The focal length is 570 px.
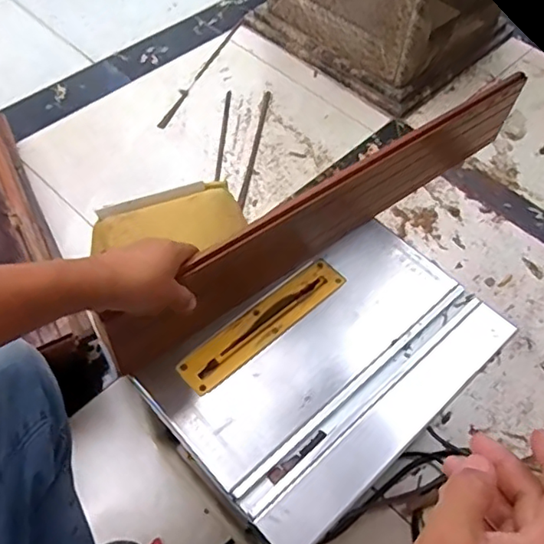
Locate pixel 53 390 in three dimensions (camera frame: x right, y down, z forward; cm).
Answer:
(-20.3, 11.0, 53.0)

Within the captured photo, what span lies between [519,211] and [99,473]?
0.921 meters

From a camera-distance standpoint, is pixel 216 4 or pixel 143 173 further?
pixel 216 4

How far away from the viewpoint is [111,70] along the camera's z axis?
1.335 meters

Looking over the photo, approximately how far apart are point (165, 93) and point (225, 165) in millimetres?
252

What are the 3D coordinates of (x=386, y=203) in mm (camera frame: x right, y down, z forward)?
(157, -94, 782)

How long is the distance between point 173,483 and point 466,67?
1140mm

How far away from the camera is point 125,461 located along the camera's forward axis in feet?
2.841

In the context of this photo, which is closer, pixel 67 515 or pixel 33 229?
pixel 67 515

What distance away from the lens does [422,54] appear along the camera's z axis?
1246mm

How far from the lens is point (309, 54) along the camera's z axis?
1.359 meters

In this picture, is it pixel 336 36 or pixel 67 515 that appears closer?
pixel 67 515

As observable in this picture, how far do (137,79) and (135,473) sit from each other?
89.1 centimetres

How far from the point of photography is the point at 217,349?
0.671 m

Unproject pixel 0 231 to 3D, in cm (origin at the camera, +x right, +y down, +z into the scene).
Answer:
(-40.9, -6.1, 86.0)

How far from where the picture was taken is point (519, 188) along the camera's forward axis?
1.189 m

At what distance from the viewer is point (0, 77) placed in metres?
1.353

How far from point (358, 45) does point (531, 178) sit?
47.8 cm

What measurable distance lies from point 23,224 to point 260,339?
1.475 feet

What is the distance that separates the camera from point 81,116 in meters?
1.259

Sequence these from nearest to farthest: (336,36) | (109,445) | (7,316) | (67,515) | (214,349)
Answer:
1. (7,316)
2. (67,515)
3. (214,349)
4. (109,445)
5. (336,36)

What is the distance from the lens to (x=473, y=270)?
1075 mm

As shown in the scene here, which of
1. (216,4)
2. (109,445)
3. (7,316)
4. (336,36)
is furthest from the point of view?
(216,4)
